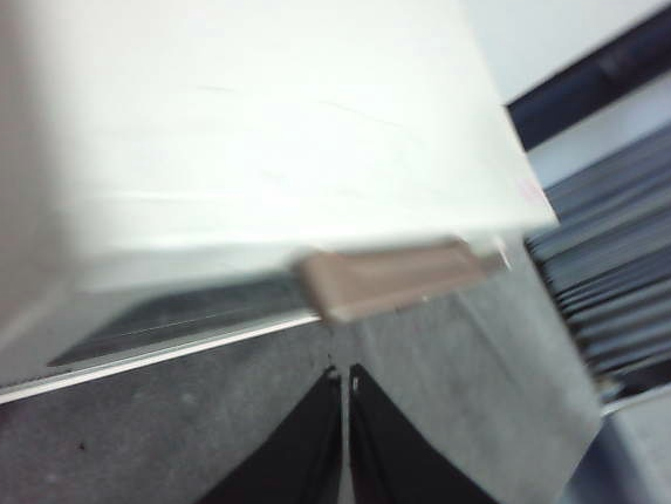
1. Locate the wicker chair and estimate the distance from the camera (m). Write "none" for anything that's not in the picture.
none
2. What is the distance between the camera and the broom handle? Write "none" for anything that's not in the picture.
none
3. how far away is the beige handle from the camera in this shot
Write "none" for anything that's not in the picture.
about 0.220 m
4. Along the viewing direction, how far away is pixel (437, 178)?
about 0.259 m
